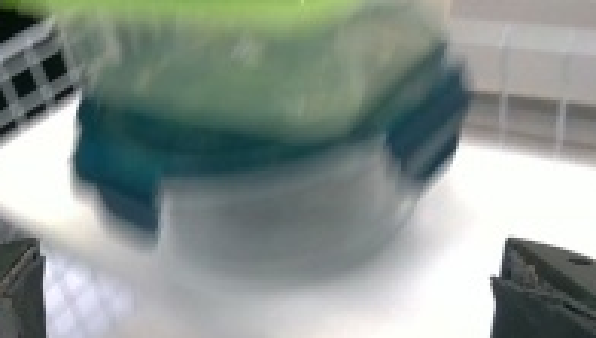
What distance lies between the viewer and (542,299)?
9.1 cm

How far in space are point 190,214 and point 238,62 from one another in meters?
0.066

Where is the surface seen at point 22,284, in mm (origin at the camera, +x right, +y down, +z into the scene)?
(-38, 16, 86)

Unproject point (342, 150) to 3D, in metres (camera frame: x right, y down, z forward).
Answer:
(0.014, -0.005, 0.222)

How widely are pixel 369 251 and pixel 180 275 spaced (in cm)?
8.0

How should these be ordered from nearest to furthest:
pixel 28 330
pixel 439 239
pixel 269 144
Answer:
pixel 28 330 < pixel 269 144 < pixel 439 239

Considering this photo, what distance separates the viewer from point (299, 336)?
24.5 cm

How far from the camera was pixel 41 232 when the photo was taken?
32.0 cm

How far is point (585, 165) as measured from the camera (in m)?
0.311

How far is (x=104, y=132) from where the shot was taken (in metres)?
0.257

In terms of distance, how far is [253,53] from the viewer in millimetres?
214

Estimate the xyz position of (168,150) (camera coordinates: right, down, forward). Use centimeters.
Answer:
(-4.7, -0.6, 23.6)

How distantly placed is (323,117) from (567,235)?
123 mm

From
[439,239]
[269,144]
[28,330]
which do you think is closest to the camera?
[28,330]

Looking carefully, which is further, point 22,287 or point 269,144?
point 269,144

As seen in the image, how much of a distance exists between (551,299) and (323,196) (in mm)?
152

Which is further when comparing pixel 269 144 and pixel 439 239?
pixel 439 239

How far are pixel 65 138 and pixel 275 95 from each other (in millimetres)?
228

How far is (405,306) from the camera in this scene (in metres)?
0.253

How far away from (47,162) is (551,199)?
0.267 m

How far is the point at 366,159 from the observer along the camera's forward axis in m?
0.230

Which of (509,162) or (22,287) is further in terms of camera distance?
(509,162)

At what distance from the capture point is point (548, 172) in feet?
1.015
